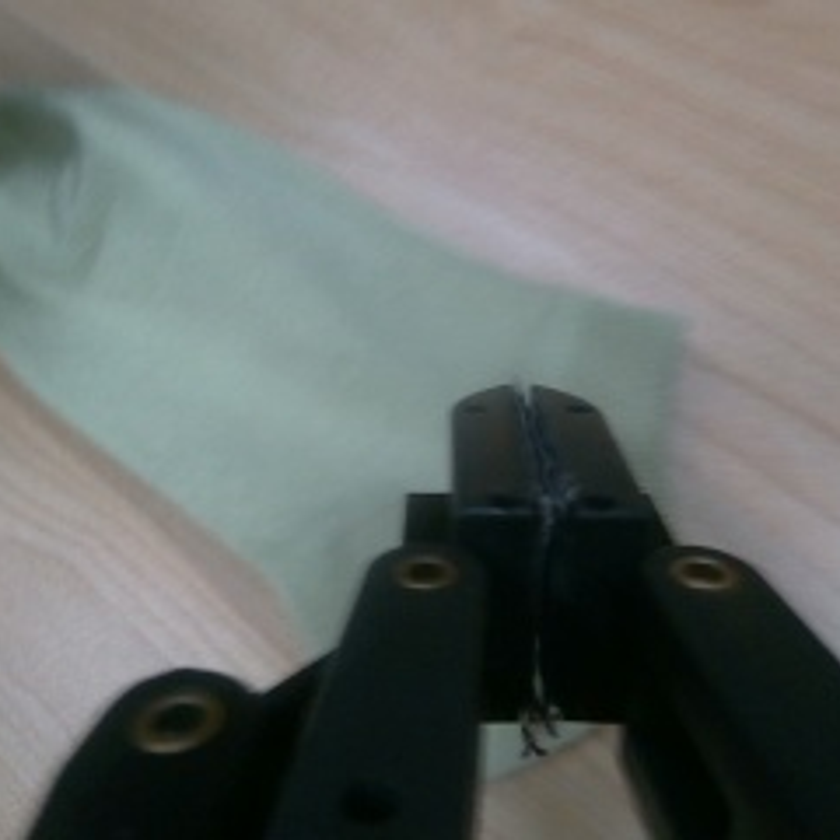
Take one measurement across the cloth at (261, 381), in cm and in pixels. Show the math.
Actual size ≈ 8.6 cm
Opposite edges: (201, 522), (345, 187)
Size in pixels = √((345 - 201)² + (522 - 187)²) = 365 px
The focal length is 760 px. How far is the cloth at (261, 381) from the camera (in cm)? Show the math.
Depth = focal length · actual size / size in pixels = 760 · 8.6 / 365 = 17.9 cm
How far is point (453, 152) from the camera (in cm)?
18.6
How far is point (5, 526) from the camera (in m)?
0.162
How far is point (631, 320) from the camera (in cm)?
16.5
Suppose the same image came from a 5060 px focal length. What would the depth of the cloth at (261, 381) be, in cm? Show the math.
Depth = focal length · actual size / size in pixels = 5060 · 8.6 / 365 = 119.2 cm
